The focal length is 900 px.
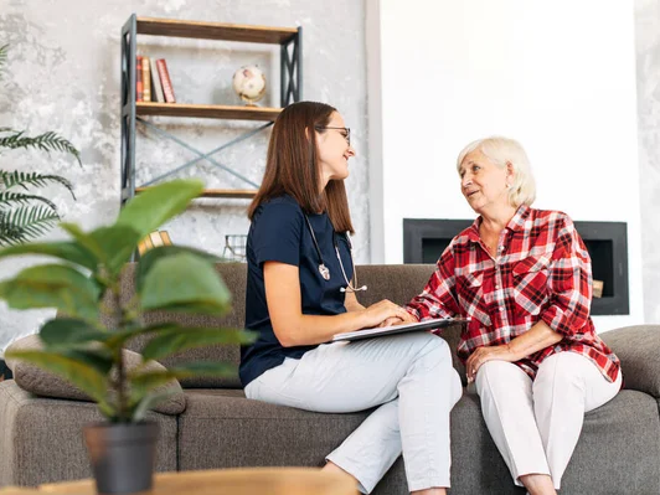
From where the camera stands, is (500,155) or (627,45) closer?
(500,155)

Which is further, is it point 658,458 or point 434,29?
point 434,29

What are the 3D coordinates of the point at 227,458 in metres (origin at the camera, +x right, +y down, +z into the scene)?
(-0.25, 0.51, 2.17)

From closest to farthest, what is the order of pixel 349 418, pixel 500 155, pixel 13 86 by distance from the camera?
pixel 349 418, pixel 500 155, pixel 13 86

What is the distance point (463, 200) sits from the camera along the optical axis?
15.9ft

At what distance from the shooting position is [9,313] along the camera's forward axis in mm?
4340

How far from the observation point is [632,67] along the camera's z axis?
5.17 m

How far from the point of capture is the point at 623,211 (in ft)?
16.6

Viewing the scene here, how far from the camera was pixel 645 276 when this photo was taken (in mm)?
5457

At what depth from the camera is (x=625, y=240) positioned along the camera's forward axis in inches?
199

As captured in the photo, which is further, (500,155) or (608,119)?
(608,119)

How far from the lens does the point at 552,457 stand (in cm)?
221

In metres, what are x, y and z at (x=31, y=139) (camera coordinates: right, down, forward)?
(-1.37, -0.50, 4.13)

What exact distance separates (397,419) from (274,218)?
566 mm

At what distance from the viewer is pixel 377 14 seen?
483 cm

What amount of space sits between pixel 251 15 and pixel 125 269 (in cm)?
259

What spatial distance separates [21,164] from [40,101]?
0.33 metres

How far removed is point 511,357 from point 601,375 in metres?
0.24

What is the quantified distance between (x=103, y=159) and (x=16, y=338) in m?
0.99

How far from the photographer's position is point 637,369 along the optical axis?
2.59 metres

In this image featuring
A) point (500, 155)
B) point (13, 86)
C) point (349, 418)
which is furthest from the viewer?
point (13, 86)

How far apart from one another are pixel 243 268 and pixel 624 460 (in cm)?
125

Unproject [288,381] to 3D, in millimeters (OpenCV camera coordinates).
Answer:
(-101, 325, 2176)
